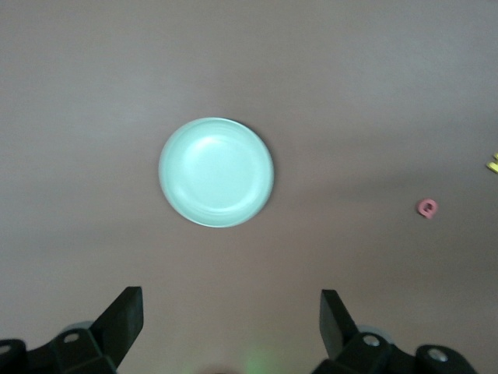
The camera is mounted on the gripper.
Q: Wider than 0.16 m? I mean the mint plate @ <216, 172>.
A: Yes
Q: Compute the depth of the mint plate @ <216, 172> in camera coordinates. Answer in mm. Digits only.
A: 563
